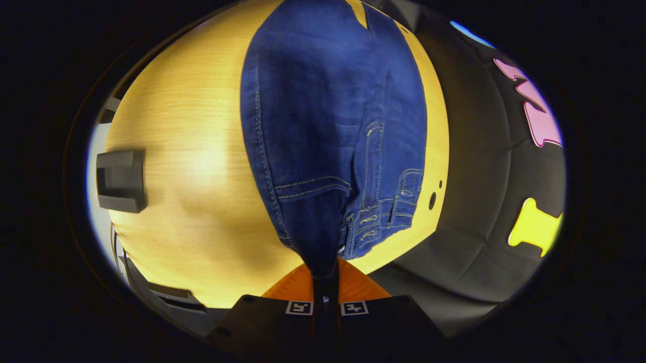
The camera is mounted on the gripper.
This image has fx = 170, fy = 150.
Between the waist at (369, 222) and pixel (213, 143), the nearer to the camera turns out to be pixel (213, 143).
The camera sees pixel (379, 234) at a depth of 19.6 centimetres.
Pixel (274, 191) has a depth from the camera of 11.1 centimetres.
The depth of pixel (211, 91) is 8.0 centimetres.
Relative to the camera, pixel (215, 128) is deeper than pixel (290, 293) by 2.3 centimetres.
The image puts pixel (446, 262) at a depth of 36.5 centimetres.
